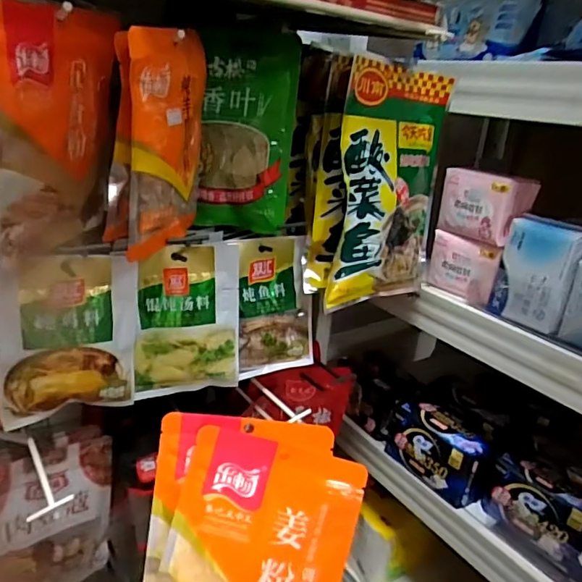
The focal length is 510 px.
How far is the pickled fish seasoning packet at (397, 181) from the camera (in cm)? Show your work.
Endpoints: (376, 59), (331, 309)
Real size ≈ 29.8 cm
Size in the image = √((376 - 331)² + (309 - 59)²) = 254 px
Depth = focal length × real size / size in the image = 510 × 29.8 / 254 = 59.8 cm
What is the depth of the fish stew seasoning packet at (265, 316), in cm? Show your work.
Endpoints: (267, 237), (277, 370)
Real size ≈ 16.2 cm
Size in the image = √((277 - 267)² + (370 - 237)²) = 133 px
Depth = focal length × real size / size in the image = 510 × 16.2 / 133 = 62.1 cm
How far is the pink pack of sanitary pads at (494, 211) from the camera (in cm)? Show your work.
Endpoints: (441, 195), (530, 210)
Real size ≈ 12.0 cm
Size in the image = √((530 - 441)² + (210 - 195)²) = 90 px
Depth = focal length × real size / size in the image = 510 × 12.0 / 90 = 68.0 cm
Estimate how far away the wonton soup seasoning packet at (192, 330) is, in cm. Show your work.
Endpoints: (187, 244), (187, 390)
Real size ≈ 16.1 cm
Size in the image = 390 - 244 = 146 px
Depth = focal length × real size / size in the image = 510 × 16.1 / 146 = 56.2 cm
